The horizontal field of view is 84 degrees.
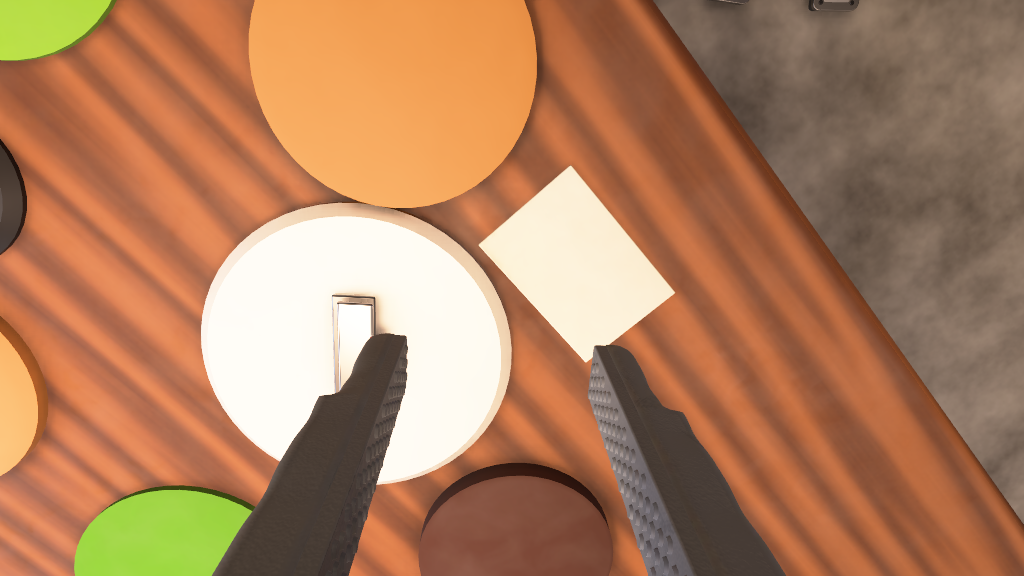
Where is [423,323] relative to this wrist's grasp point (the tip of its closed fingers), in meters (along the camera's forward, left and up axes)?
(0.263, 0.063, -0.004)

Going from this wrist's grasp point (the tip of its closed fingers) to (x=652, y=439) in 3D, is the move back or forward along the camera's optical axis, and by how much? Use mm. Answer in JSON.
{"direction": "back", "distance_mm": 49}

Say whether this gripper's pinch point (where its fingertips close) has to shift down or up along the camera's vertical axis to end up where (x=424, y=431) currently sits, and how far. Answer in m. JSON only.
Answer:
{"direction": "down", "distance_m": 0.093}

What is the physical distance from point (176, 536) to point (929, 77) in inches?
55.73

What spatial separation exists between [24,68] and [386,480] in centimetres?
39.0

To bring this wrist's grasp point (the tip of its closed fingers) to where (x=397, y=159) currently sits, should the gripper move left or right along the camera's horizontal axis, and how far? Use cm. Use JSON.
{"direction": "left", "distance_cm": 7.5}

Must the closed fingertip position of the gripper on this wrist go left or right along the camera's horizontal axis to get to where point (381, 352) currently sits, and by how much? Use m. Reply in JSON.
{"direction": "left", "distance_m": 0.030}

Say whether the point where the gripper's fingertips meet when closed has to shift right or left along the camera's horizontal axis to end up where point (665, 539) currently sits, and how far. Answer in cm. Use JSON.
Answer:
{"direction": "right", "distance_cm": 2.9}

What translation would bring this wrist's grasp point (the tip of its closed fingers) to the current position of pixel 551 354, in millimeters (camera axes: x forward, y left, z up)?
(289, -35, -31)

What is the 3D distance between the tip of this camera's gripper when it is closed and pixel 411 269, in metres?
0.262

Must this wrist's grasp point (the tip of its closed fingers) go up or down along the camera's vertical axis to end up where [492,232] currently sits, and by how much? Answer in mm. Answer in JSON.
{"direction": "up", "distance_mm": 64}

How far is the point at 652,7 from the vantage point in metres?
0.384

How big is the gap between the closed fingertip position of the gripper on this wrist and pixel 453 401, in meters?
0.295

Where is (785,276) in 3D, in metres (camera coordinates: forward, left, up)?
(0.442, -0.213, 0.009)

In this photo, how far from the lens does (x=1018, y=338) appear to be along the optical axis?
4.237 ft

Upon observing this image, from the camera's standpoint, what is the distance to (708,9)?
3.479 feet

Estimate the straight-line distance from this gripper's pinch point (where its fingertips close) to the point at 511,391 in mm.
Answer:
305

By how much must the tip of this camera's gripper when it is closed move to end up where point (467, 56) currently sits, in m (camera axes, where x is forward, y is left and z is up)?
(0.205, 0.025, 0.174)

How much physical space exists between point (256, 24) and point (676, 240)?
324mm

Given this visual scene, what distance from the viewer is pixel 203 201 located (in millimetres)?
410
